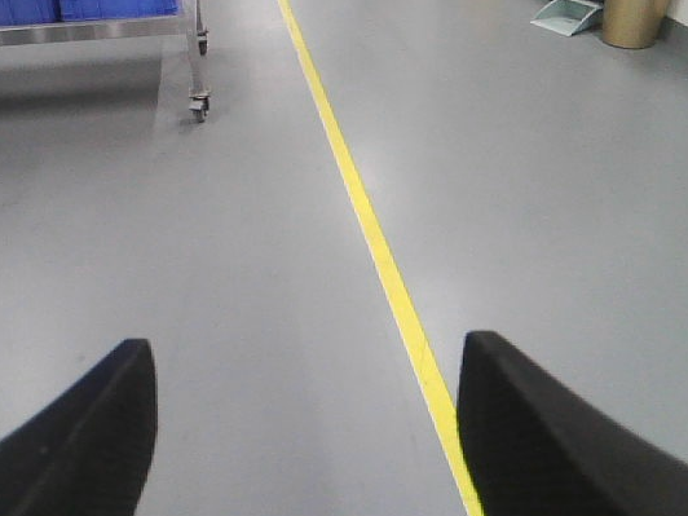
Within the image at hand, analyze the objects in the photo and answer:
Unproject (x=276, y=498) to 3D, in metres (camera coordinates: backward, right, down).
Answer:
(-1.041, -0.108, 0.380)

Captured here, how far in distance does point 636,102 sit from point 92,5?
6.701ft

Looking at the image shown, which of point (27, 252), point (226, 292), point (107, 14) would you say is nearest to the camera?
point (226, 292)

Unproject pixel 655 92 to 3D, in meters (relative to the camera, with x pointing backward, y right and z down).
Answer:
(-2.568, 1.219, -0.654)

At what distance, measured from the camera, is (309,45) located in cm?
297.9

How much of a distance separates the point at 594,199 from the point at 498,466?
2.017 meters

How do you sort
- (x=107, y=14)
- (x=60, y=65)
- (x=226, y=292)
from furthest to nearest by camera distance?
(x=60, y=65), (x=107, y=14), (x=226, y=292)

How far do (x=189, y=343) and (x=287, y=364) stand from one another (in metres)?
0.205

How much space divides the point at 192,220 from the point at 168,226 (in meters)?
0.070

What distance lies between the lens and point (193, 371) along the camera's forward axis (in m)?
1.219

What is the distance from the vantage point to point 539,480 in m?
0.091

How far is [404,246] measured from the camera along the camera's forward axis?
1.785 m

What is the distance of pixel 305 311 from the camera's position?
1.366m

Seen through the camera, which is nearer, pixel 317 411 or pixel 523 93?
pixel 317 411

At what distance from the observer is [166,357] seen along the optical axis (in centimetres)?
124.0

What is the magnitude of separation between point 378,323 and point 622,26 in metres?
2.155

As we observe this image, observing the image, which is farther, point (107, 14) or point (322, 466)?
point (107, 14)

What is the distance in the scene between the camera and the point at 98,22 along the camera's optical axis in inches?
84.23

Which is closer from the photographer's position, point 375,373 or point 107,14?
point 375,373

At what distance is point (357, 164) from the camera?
212.7cm

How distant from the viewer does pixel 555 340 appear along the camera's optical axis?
1.518m

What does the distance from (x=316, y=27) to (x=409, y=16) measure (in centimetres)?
50.5

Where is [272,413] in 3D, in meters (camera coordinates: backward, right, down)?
(-1.152, -0.128, 0.275)
